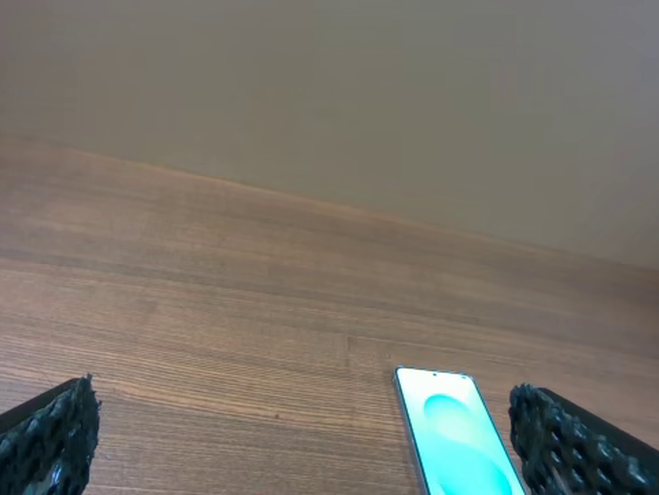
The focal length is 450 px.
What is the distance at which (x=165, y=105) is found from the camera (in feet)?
1.80

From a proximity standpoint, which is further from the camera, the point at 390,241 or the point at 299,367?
the point at 390,241

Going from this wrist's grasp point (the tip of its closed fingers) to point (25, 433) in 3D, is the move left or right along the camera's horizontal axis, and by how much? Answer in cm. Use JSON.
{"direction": "left", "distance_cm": 4.6}

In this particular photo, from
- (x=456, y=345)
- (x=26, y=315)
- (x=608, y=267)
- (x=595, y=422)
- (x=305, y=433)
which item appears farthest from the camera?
(x=608, y=267)

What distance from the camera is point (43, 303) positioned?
1.081ft

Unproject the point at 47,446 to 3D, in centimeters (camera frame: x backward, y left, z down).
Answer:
(-7.6, 5.0, 3.5)

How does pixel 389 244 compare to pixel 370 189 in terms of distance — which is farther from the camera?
pixel 370 189

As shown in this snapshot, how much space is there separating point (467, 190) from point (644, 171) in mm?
247

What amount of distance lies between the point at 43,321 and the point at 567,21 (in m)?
0.62

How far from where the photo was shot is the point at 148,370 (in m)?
0.30

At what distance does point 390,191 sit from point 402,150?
60mm

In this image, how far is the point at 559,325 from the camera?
1.631ft

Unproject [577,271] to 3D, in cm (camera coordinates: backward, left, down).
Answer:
(-63.6, -34.9, 3.4)

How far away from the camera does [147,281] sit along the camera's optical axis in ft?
1.26

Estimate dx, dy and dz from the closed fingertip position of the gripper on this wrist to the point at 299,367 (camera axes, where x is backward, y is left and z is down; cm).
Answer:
(-24.8, 1.9, 5.9)

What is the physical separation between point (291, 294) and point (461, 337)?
0.550 feet

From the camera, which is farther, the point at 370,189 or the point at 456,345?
the point at 370,189

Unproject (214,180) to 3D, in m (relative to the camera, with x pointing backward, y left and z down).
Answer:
(-0.592, 0.154, -0.089)

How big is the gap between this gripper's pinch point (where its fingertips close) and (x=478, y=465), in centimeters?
25.3

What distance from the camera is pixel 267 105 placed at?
0.56m

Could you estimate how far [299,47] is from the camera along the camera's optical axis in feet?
1.72

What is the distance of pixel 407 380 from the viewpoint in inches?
13.83

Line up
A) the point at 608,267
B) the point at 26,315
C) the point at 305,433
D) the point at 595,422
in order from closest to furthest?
the point at 595,422
the point at 305,433
the point at 26,315
the point at 608,267

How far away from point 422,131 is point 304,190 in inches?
6.89

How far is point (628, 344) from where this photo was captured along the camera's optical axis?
50.0cm

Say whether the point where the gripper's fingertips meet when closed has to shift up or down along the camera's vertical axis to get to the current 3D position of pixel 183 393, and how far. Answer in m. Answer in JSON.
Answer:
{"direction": "down", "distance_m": 0.064}

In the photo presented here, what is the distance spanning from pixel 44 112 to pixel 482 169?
0.58 meters
